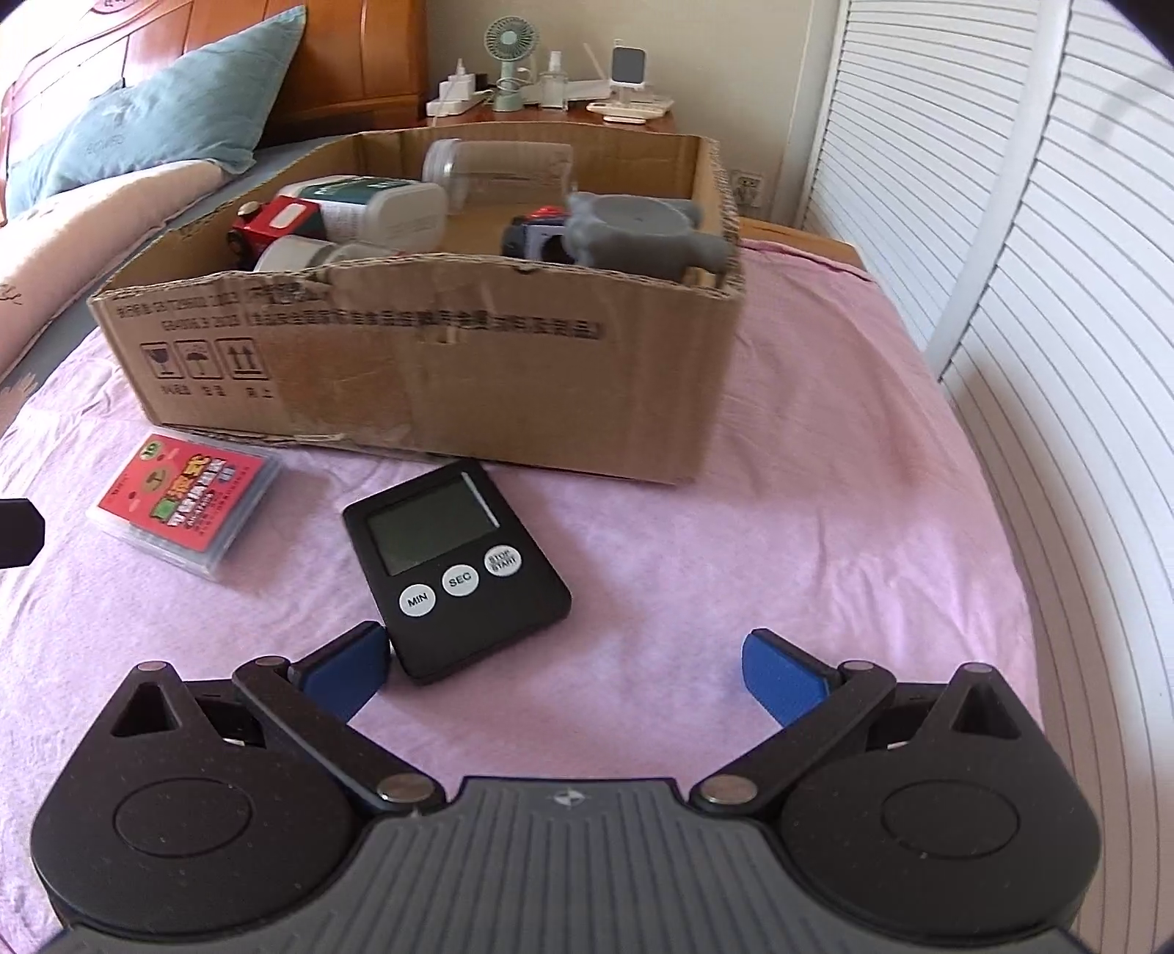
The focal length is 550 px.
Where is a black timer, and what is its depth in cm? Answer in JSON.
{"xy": [458, 577], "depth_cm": 15.7}
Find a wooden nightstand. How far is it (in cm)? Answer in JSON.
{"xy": [483, 114], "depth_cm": 83.5}
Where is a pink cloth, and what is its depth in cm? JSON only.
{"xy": [837, 521], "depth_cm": 18.5}
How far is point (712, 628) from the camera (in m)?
0.159
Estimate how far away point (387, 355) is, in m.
0.157
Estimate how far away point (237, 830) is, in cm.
4.3
